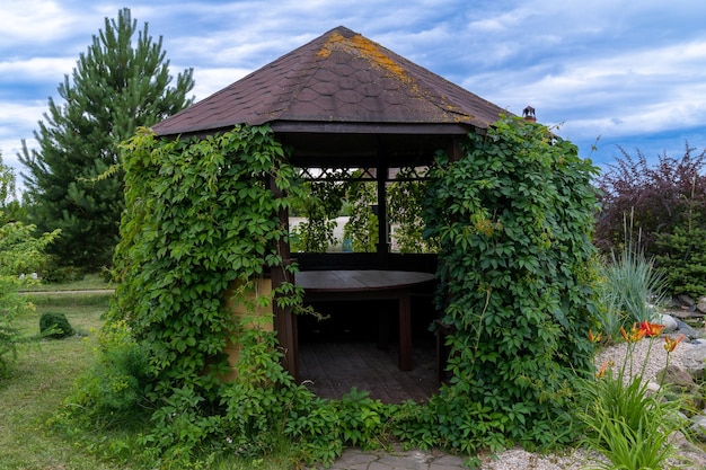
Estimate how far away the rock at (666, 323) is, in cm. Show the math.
Edges: (655, 315), (676, 330)
Real size ≈ 31.4 cm
Size in the image = √((676 - 655)² + (330 - 315)²) = 26 px
Focal length ≈ 550 px
Depth = focal length · real size / size in the image = 550 · 31.4 / 26 = 664.2 cm
